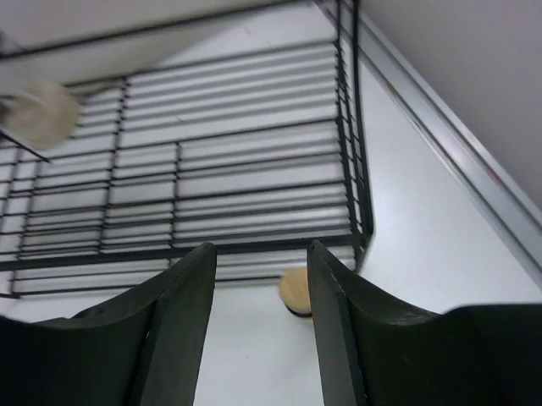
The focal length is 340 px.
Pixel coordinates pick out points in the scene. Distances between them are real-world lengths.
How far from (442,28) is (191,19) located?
1.203 ft

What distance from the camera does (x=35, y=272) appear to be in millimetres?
428

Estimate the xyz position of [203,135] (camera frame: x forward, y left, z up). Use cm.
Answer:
(46.0, 9.5, 9.6)

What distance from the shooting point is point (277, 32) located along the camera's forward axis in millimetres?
500

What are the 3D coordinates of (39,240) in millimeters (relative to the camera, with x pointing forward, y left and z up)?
(444, 313, -47)

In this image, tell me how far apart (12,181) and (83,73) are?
195 mm

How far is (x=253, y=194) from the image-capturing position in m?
0.417

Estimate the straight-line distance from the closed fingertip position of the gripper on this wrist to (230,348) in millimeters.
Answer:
250

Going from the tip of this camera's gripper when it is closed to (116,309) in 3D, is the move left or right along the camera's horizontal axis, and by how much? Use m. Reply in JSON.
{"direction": "left", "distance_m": 0.031}

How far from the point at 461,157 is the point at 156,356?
41.3cm

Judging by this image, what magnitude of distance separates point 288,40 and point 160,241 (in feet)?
1.117

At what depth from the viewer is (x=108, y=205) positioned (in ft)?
1.464

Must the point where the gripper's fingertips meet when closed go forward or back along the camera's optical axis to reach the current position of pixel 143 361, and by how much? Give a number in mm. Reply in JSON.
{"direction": "back", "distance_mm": 80}

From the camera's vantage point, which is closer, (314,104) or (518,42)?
(518,42)

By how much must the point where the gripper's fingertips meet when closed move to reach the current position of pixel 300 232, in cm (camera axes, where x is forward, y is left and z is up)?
(24.1, -3.7, -1.2)

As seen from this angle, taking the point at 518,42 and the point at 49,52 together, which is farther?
the point at 49,52

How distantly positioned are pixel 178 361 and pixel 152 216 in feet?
1.190

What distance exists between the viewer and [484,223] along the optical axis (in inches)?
14.15

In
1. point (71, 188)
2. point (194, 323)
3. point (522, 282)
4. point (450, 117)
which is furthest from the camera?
point (71, 188)

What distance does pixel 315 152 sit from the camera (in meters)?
0.423

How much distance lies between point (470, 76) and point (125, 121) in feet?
1.545

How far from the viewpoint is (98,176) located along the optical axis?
46.6 cm

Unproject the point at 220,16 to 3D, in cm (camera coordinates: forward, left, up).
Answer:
(53.8, 8.4, 30.6)

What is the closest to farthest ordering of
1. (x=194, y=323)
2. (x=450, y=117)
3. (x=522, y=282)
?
(x=194, y=323) → (x=522, y=282) → (x=450, y=117)

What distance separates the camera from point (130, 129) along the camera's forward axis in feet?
1.583

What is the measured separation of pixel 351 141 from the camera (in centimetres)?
41.1

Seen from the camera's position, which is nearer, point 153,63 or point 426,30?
point 426,30
